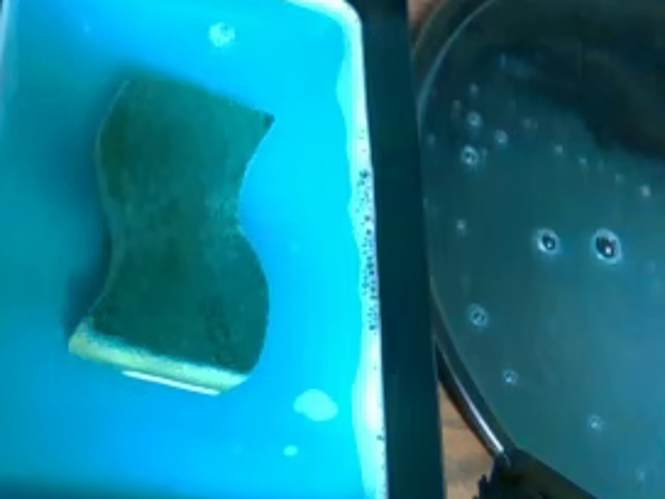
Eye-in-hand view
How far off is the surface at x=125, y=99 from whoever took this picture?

~306mm.

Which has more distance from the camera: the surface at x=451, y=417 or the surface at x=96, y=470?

The surface at x=451, y=417.

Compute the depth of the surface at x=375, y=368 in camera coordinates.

~334mm.

